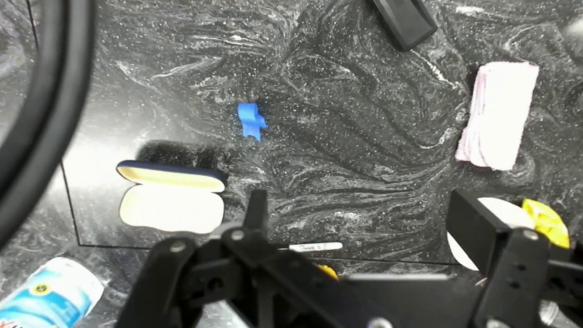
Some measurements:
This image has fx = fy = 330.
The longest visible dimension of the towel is 143 mm.
